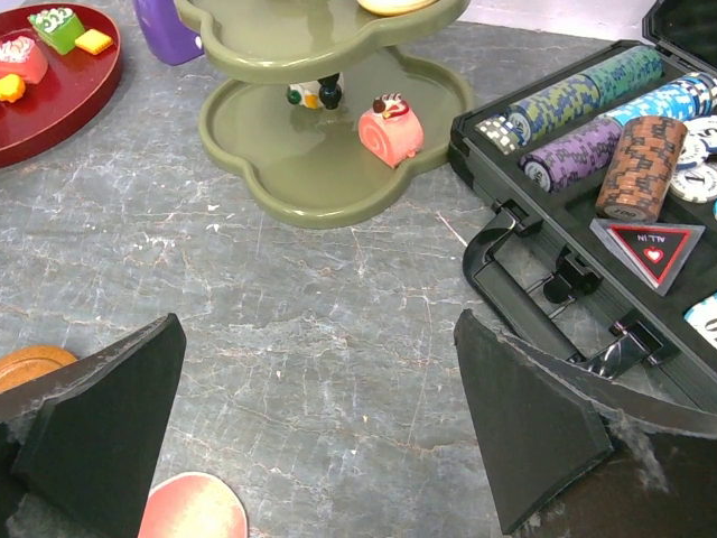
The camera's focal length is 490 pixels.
[INFO] camera-to-spot at (482, 359) distance: 13 cm
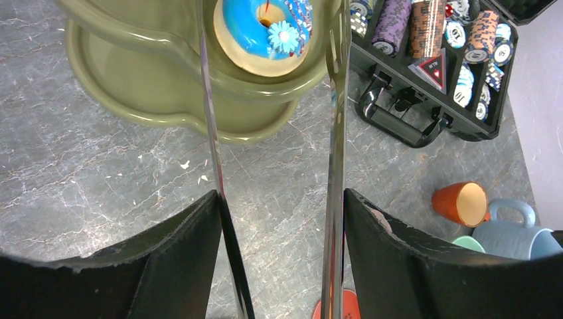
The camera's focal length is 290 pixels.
[INFO] camera-to-spot at (30, 193) distance: 27 cm
